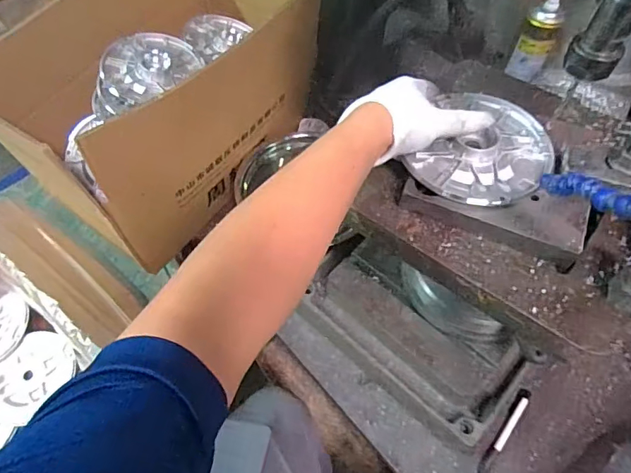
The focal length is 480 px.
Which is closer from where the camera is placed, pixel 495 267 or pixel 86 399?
pixel 86 399

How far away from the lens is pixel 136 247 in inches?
28.15

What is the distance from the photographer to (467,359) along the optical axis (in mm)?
644

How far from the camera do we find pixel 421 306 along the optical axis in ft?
2.194

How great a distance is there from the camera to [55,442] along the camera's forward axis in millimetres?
233

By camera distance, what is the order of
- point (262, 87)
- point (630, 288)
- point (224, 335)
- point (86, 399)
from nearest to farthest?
point (86, 399) → point (224, 335) → point (630, 288) → point (262, 87)

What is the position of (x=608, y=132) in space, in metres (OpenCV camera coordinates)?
(0.297, -0.109, 0.519)

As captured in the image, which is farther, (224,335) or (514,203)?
(514,203)

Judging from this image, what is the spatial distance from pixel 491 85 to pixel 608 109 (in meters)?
0.554

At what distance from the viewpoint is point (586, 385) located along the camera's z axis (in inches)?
27.42

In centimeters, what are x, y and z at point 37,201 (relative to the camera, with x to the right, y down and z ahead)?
(-104.9, -13.4, 171.5)

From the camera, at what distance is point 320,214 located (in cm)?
37.3

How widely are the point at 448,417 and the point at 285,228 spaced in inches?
16.12

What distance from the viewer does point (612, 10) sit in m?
0.320

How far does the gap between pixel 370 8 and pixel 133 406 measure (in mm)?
743

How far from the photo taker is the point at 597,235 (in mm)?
455

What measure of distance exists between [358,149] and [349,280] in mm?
326

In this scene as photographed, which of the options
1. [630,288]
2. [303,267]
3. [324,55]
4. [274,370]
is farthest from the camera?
[274,370]

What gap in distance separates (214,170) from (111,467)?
1.830 feet

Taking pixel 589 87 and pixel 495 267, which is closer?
pixel 495 267

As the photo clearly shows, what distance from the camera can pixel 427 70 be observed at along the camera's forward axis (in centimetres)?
107.2

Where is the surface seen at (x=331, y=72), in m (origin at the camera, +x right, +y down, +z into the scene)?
(0.027, -0.301, 0.863)
